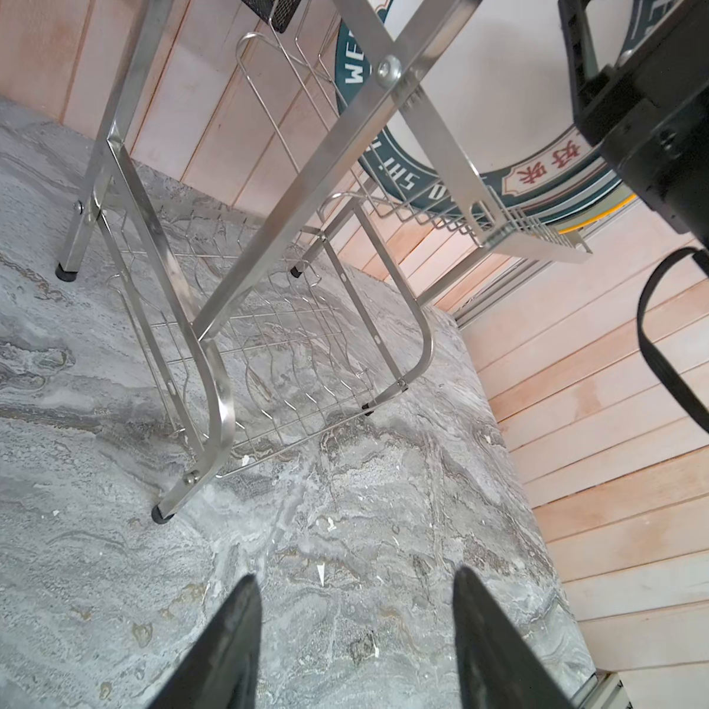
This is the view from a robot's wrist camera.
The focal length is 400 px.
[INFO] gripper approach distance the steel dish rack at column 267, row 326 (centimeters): 41
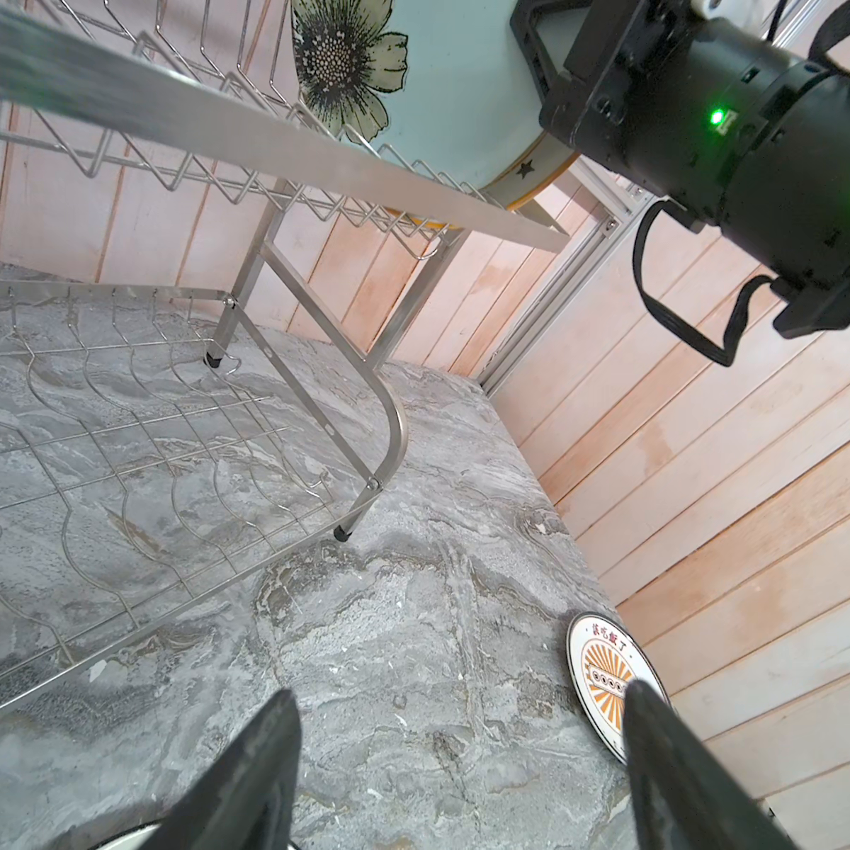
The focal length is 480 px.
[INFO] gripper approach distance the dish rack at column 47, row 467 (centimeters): 23
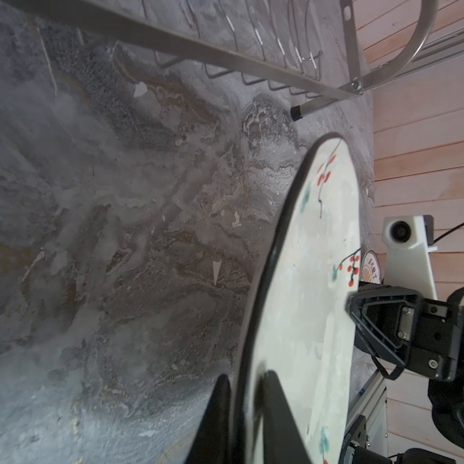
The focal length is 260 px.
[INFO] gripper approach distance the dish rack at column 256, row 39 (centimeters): 26
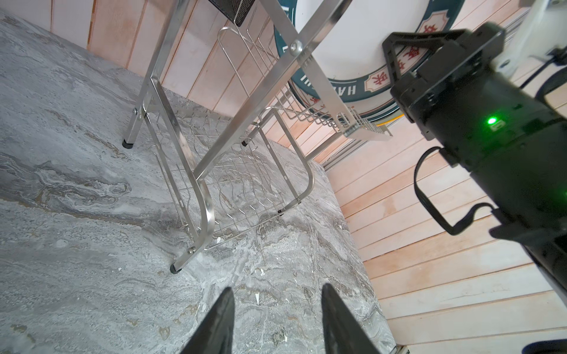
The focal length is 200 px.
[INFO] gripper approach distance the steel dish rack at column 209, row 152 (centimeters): 15
